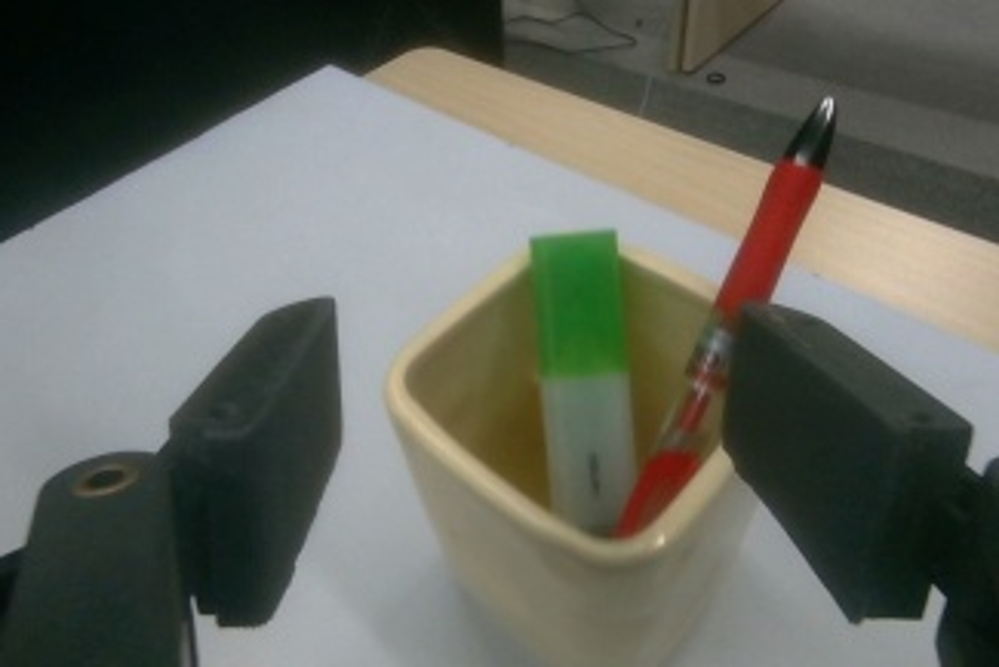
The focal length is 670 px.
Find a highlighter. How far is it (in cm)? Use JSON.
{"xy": [576, 259], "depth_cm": 18.0}
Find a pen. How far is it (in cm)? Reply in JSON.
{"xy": [671, 468], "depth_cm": 16.8}
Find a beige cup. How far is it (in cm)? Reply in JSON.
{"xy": [600, 597], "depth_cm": 14.6}
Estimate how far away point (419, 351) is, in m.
0.173
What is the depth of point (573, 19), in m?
2.029
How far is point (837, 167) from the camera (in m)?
1.442
